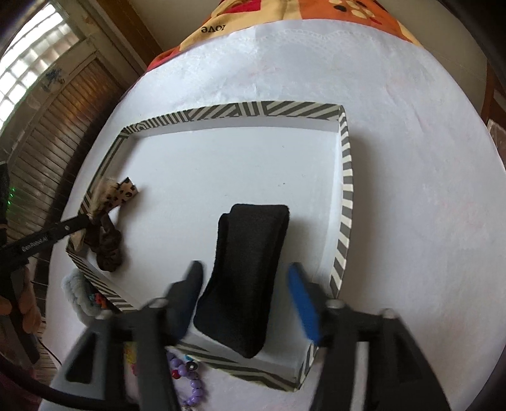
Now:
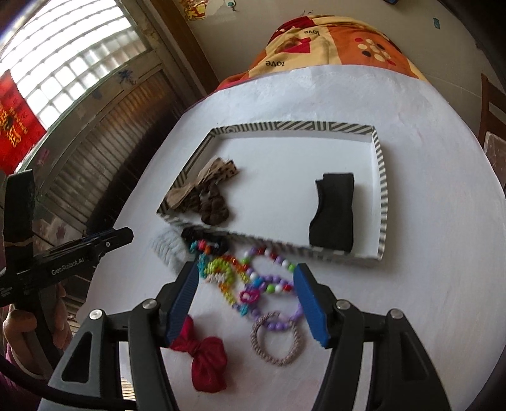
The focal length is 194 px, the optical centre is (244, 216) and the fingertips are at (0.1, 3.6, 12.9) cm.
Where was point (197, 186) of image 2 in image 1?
[92, 219]
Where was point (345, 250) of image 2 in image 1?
[243, 355]
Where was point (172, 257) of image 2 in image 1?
[77, 308]
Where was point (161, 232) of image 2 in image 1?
[70, 275]
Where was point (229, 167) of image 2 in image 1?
[124, 188]
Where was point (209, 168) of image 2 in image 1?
[99, 195]
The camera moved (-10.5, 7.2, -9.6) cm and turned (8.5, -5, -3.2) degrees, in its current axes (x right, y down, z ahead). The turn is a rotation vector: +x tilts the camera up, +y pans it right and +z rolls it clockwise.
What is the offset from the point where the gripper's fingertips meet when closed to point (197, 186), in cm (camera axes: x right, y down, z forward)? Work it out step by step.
Same point in image 1: (92, 219)
Lens distortion: too large to triangulate
Depth ~ 31.0 cm
Right of the camera ~ -7.7 cm
Down from the camera ~ -4.8 cm
From the fingertips = (right, down, depth) - fingertips = (-7.7, -4.8, 31.0) - (0.1, 3.6, 12.9) = (-7.8, -8.4, 18.1) cm
Between the fingers? no
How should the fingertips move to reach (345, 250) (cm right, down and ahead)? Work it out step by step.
Same point in image 1: (243, 355)
Lens distortion: too large to triangulate
Depth ~ 18.4 cm
Right of the camera ~ 10.8 cm
Down from the camera ~ 3.6 cm
From the fingertips = (right, down, depth) - fingertips = (10.8, 3.6, 18.4) - (0.1, 3.6, 12.9) = (10.7, 0.0, 5.5) cm
Between the fingers? no
